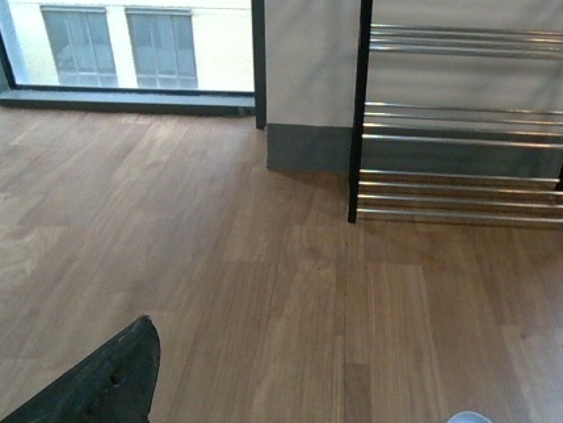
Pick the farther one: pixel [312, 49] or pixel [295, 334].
pixel [312, 49]

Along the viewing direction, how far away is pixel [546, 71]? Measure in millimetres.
1036 millimeters

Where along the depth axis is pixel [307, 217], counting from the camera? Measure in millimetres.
1076 millimeters

